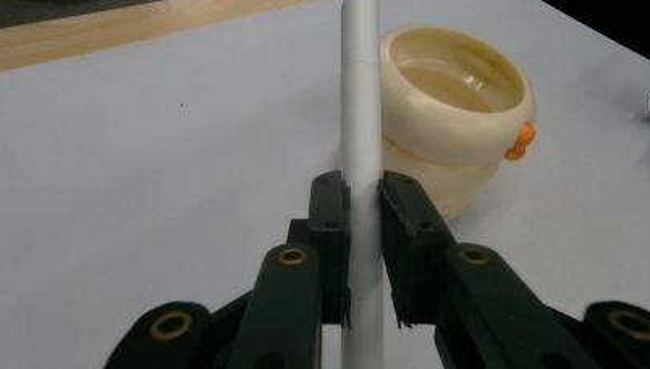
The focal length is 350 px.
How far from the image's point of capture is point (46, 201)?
213mm

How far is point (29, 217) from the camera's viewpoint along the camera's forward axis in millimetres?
205

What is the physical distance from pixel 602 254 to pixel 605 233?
23 mm

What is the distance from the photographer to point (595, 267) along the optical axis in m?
0.251

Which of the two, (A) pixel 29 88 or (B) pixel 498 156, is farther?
(A) pixel 29 88

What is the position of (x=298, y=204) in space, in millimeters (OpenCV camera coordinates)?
(-18, 14, 241)

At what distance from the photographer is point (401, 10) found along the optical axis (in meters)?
0.436

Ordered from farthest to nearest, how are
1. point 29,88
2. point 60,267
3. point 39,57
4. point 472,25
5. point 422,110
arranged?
point 472,25 → point 39,57 → point 29,88 → point 60,267 → point 422,110

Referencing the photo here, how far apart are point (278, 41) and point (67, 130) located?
20.2 centimetres

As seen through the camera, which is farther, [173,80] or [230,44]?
[230,44]

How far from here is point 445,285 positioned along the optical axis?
0.071 m

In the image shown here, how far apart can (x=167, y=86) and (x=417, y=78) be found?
0.656 ft

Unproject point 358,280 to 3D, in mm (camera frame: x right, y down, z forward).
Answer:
(9, 25, 93)

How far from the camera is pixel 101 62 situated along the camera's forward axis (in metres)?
0.293

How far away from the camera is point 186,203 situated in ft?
0.748

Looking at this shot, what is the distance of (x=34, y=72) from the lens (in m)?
0.275

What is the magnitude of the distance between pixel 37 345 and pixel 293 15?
1.171 feet

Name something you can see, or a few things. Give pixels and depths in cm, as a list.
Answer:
- white pen (361, 133): 9.8 cm
- cup (451, 125): 17.0 cm
